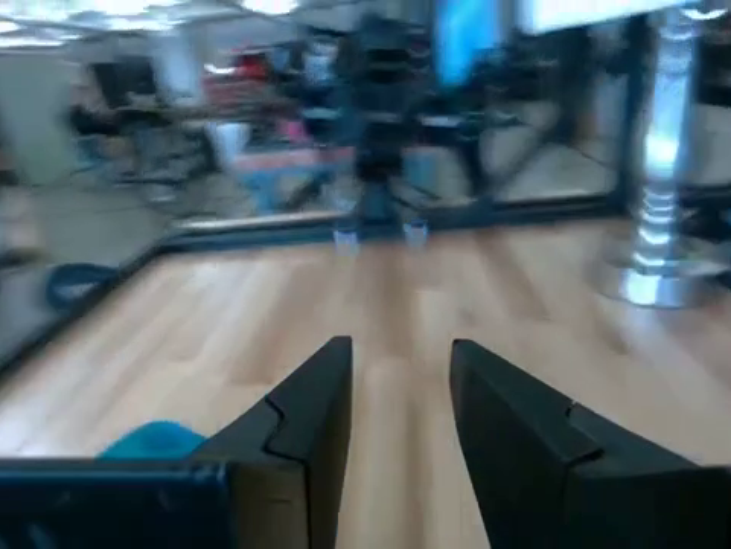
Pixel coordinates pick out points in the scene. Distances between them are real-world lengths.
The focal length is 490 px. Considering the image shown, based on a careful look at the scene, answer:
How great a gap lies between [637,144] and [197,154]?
379.6 cm

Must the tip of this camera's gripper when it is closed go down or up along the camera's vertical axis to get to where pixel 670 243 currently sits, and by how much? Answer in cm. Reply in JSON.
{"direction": "up", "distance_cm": 5.2}

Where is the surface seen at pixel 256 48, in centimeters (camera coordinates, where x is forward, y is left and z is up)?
(333.9, 73.7, 153.2)

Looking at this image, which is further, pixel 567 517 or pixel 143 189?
pixel 143 189

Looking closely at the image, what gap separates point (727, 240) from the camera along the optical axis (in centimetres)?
70.0

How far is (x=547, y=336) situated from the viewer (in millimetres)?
450

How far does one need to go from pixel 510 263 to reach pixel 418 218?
0.620 feet

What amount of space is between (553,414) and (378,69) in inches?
22.61

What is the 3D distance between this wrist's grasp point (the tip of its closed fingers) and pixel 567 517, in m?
0.053

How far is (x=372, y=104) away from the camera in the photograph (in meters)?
0.579

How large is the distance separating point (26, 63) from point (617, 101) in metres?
4.419

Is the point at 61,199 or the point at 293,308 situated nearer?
the point at 293,308

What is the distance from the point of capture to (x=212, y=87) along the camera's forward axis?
3661mm

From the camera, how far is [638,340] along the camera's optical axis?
0.424 m

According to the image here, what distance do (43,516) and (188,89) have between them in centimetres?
416.3

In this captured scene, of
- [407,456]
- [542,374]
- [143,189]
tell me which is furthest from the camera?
[143,189]

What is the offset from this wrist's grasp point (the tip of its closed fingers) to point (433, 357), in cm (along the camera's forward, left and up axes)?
(32.9, -5.0, -5.4)

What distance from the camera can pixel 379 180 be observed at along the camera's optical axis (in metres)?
0.746

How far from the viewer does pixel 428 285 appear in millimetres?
586

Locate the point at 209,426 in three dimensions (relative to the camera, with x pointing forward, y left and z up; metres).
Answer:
(0.387, 0.123, -0.119)

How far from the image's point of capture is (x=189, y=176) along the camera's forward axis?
3916 millimetres

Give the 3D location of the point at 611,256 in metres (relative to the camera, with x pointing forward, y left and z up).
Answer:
(0.525, -0.263, 0.019)

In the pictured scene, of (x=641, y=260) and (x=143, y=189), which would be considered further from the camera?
(x=143, y=189)

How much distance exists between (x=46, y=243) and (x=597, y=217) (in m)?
3.855

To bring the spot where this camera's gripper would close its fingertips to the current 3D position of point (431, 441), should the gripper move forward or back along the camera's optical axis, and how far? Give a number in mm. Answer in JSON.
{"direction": "forward", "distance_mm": 233}

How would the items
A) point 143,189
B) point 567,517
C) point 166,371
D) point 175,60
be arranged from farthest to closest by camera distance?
point 143,189
point 175,60
point 166,371
point 567,517

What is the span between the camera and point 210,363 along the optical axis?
47.6 cm
